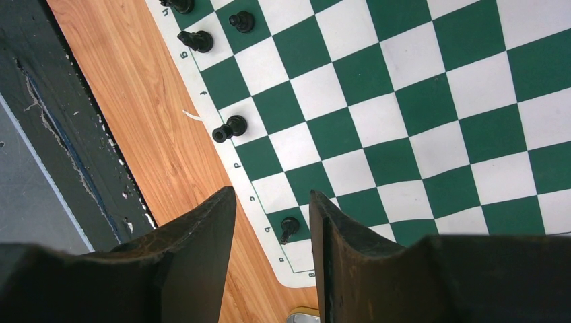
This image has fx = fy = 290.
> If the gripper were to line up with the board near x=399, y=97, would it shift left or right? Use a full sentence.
The lateral correction needed for the board near x=399, y=97 is to the right.
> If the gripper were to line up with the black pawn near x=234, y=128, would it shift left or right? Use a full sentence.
The lateral correction needed for the black pawn near x=234, y=128 is to the left.
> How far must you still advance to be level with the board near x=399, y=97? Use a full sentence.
The axial distance from the jaws to the board near x=399, y=97 is 9.5 cm.
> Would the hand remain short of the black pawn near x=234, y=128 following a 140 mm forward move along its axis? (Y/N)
N
